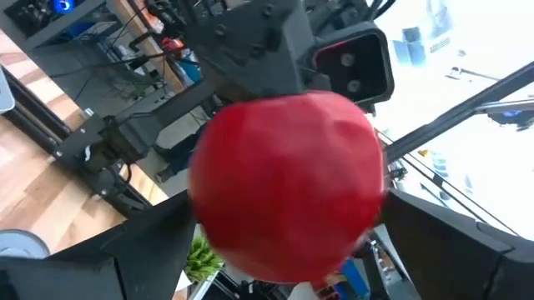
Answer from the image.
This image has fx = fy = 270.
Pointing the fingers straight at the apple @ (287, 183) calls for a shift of 0 cm to the left and 2 cm up.
